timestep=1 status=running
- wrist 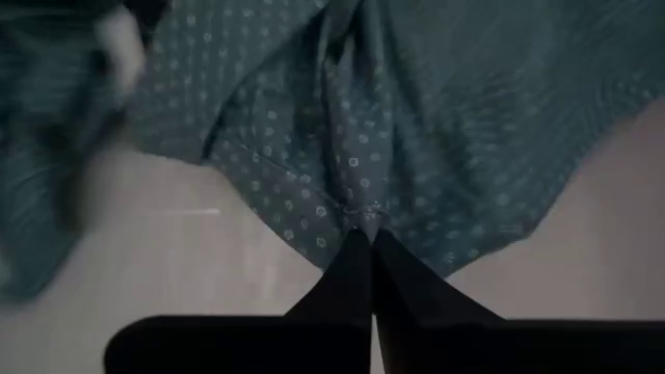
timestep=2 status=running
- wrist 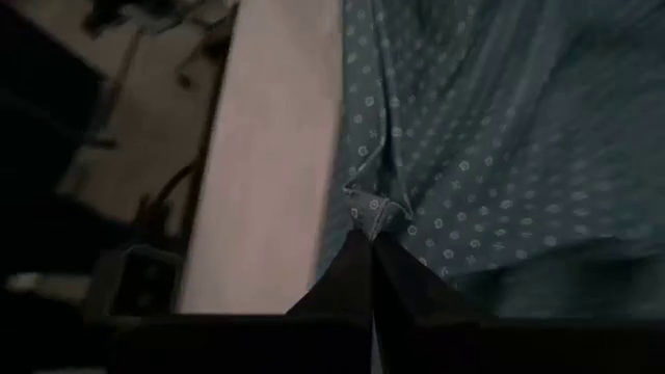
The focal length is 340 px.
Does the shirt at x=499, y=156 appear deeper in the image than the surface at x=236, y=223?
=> No
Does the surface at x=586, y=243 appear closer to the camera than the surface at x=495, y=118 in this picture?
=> Yes
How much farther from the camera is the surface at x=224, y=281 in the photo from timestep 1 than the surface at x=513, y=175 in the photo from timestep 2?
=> 46 mm
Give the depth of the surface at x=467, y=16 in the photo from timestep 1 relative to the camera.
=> 203 mm
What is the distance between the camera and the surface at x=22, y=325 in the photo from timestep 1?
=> 220 mm
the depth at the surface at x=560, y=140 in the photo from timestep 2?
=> 174 mm
